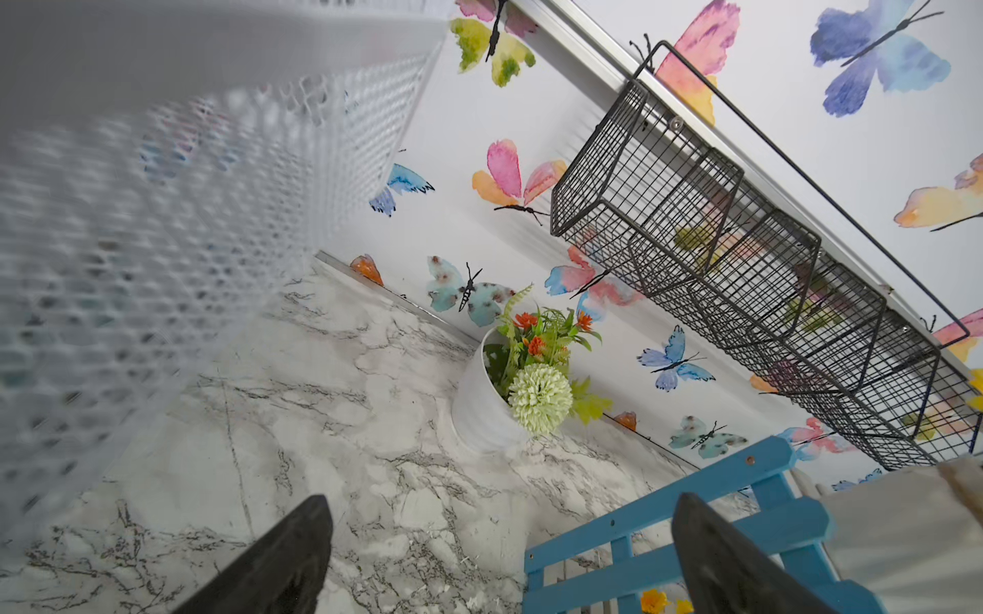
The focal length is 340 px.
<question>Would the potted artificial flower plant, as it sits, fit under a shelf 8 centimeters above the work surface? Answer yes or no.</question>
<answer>no</answer>
